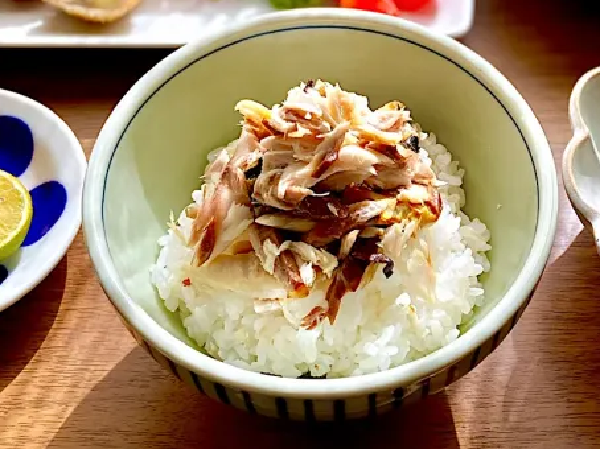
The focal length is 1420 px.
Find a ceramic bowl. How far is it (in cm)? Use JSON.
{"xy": [266, 73], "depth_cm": 40.1}
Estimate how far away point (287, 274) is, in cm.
35.7
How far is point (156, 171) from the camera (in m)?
0.387
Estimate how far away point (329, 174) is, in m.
0.360
